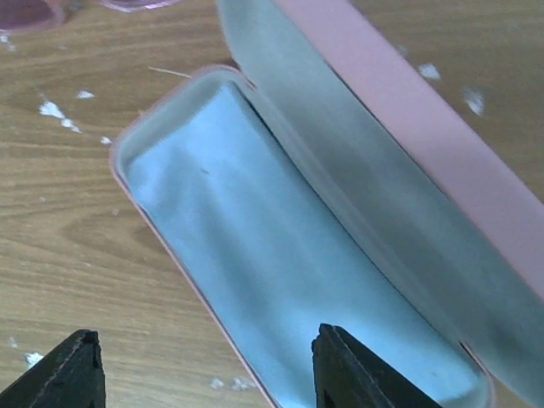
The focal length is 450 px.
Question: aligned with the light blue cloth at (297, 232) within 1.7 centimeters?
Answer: no

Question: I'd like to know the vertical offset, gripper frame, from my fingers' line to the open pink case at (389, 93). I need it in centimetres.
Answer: up: 4.8 centimeters

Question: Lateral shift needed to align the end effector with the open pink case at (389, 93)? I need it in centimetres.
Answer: right: 4.2 centimeters

